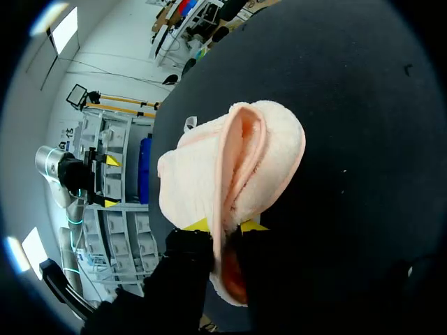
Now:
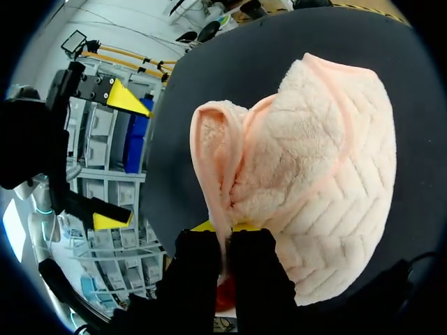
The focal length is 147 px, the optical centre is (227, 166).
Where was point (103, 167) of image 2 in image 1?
[120, 200]
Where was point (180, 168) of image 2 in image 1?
[159, 190]
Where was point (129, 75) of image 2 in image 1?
[131, 119]
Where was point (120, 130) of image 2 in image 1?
[132, 167]
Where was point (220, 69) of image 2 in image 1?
[168, 124]
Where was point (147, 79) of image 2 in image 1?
[146, 120]
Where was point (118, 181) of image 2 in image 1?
[135, 212]
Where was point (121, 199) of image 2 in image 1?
[139, 227]
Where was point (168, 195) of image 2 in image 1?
[156, 208]
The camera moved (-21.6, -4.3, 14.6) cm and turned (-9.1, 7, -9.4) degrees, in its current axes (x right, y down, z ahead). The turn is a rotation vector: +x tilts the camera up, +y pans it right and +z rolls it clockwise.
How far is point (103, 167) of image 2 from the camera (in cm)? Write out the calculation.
In image 1: (120, 200)
Lens distortion: too large to triangulate
Estimated depth ≈ 118.0 cm
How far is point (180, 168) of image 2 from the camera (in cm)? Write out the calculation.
In image 1: (159, 190)
Lens distortion: too large to triangulate
Estimated depth ≈ 34.1 cm
